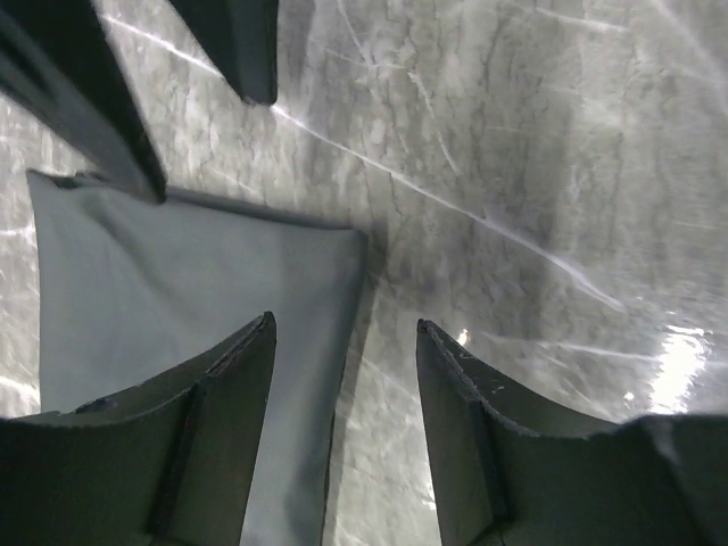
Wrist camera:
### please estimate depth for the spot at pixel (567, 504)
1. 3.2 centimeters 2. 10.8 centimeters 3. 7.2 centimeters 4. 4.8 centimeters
4

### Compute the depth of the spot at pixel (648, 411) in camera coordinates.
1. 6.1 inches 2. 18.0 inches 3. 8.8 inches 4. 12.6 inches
1

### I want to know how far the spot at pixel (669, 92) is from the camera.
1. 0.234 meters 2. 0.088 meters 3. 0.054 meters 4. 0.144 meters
4

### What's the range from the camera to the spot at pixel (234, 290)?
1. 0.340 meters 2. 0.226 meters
2

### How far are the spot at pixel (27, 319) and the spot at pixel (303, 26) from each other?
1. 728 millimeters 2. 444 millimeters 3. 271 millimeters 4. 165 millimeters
3

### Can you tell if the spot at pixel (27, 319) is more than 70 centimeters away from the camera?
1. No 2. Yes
1

